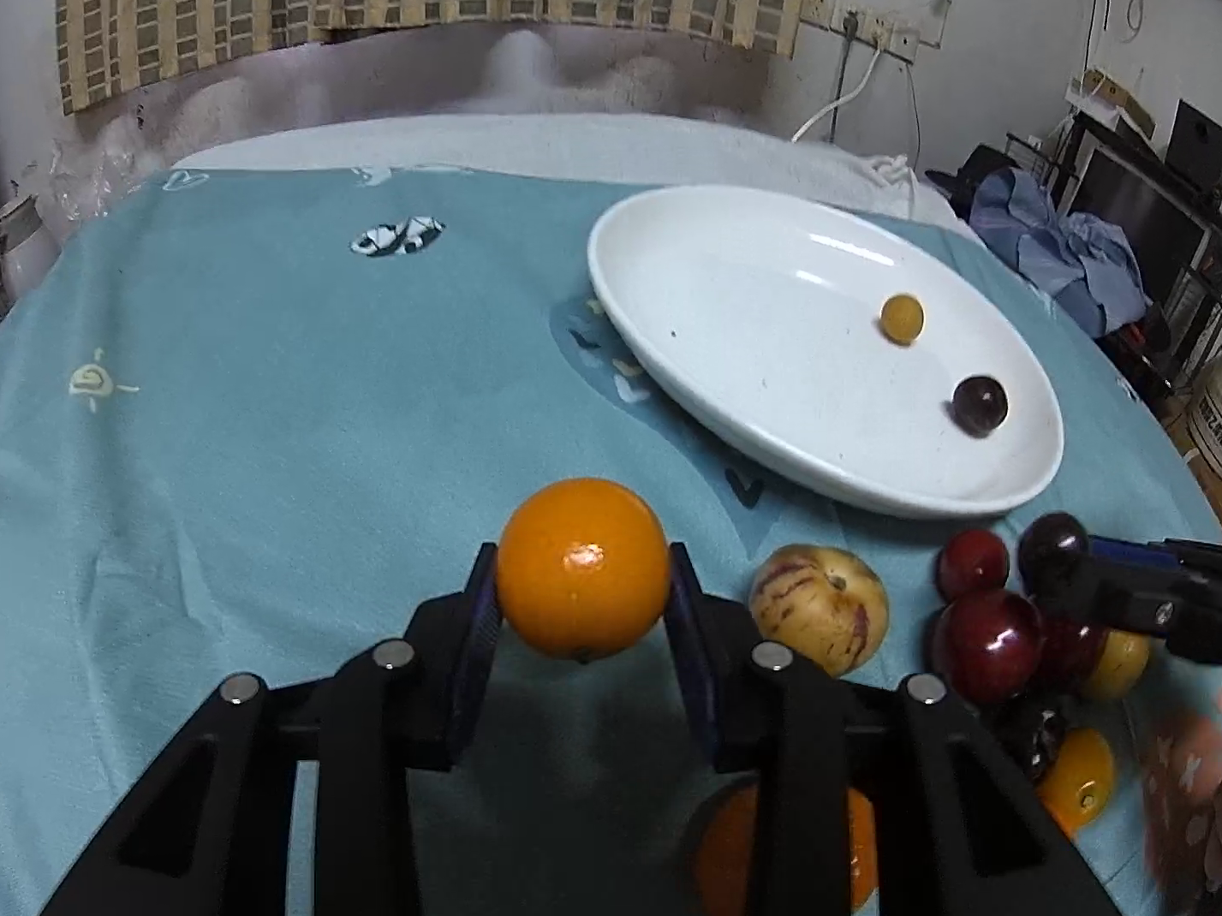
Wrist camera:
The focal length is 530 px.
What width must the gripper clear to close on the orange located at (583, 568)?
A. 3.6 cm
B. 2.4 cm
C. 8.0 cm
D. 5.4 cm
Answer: A
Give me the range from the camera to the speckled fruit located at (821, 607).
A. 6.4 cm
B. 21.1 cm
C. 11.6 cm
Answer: C
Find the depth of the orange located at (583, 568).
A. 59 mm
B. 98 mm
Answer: B
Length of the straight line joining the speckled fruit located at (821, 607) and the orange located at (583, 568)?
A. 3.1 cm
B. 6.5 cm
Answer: B
